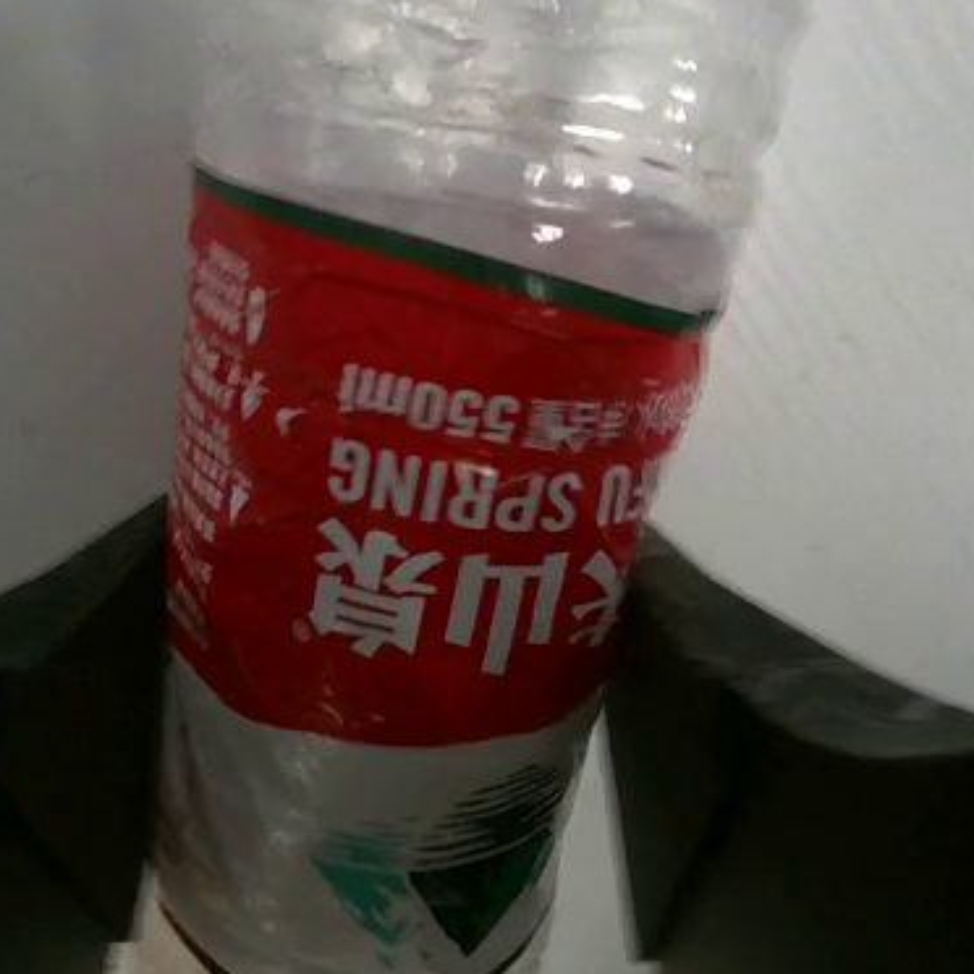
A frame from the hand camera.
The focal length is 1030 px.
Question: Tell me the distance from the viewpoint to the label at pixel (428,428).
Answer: 9.5 cm

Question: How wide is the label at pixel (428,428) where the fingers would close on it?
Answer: 4.9 cm

